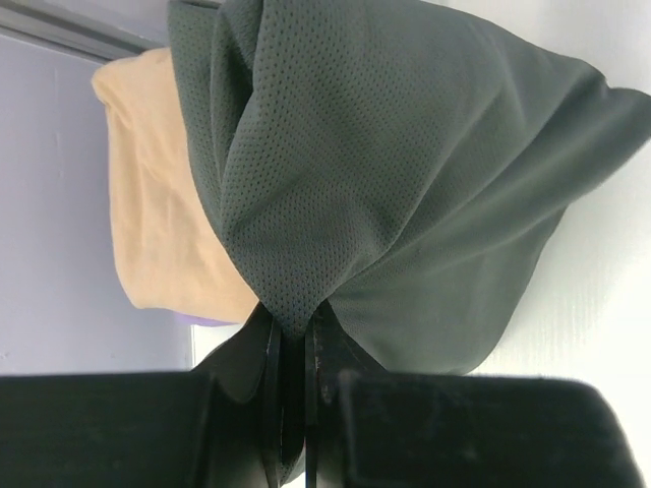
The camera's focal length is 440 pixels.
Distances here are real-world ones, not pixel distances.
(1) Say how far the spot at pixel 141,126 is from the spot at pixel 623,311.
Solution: distance from the spot at pixel 141,126 to the spot at pixel 623,311 is roughly 0.366 m
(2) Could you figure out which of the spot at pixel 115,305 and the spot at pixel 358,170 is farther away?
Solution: In this photo, of the spot at pixel 115,305 and the spot at pixel 358,170, the more distant one is the spot at pixel 115,305.
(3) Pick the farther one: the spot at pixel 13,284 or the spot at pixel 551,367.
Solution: From the camera's viewpoint, the farther of the spot at pixel 13,284 and the spot at pixel 551,367 is the spot at pixel 13,284.
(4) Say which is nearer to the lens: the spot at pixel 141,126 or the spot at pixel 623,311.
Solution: Of the spot at pixel 141,126 and the spot at pixel 623,311, the camera is closer to the spot at pixel 623,311.
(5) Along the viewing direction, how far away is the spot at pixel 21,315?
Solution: The spot at pixel 21,315 appears at a camera distance of 0.387 m.
